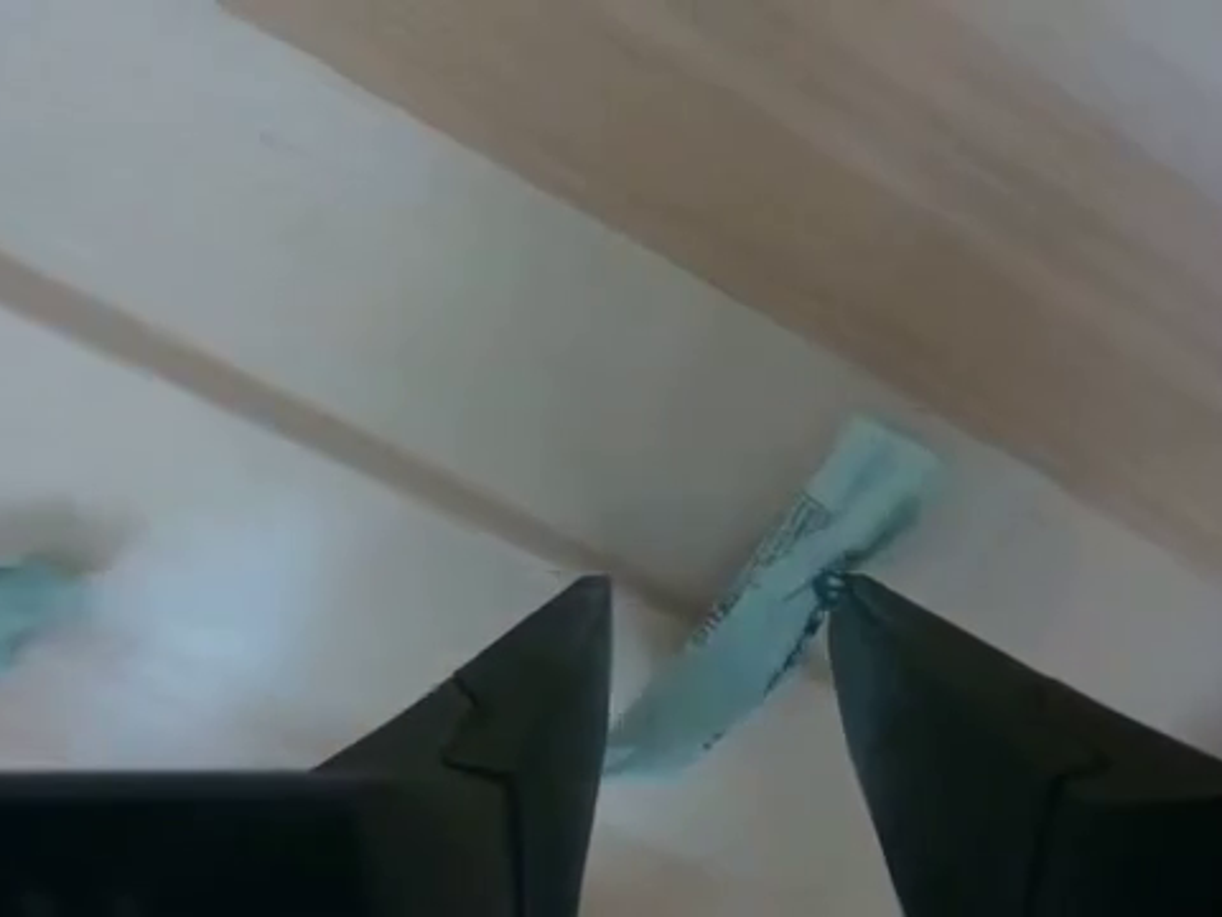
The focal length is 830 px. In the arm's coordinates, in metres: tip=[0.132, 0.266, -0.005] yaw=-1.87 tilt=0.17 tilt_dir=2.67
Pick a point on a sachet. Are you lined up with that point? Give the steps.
Sachet: at (775, 592)
Going straight down, the gripper lands at: (721, 564)
Error right in the image ≈ 0.008 m
Error up in the image ≈ -0.004 m
Image right, in the arm's axes = (cos(yaw), sin(yaw)) = (cos(-1.87), sin(-1.87)) = (-0.295, -0.956)
Image up, in the arm's axes = (-sin(yaw), cos(yaw)) = (0.956, -0.295)
Move = error right × image right + error up × image up = 0.008 × (-0.295, -0.956) + (-0.004) × (0.956, -0.295) = (-0.006, -0.006) m
New position = tip + move = (0.132, 0.266) + (-0.006, -0.006) = (0.126, 0.260) m
Length of the move = √((-0.006)² + (-0.006)²) = 0.008 m
Lined up (within 0.02 m)? 0.008 < 0.02, so yes
